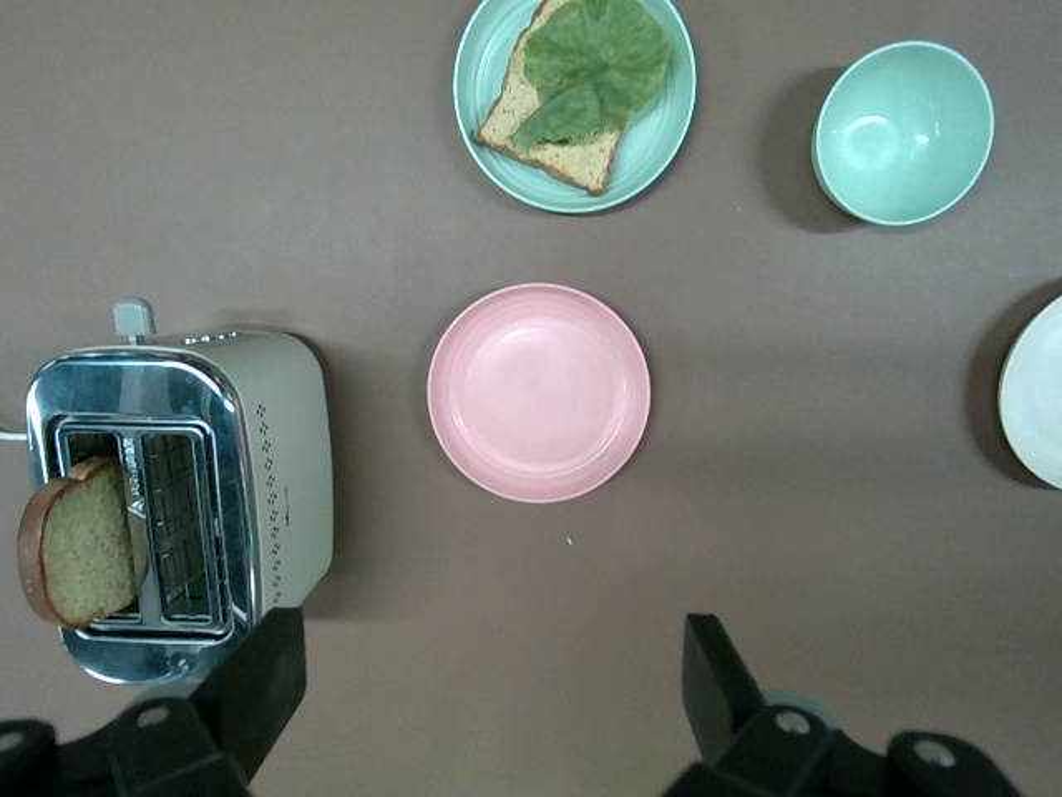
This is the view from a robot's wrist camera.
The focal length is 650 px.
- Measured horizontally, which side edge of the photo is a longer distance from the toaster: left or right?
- Right.
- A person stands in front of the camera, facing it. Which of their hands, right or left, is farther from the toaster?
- Left.
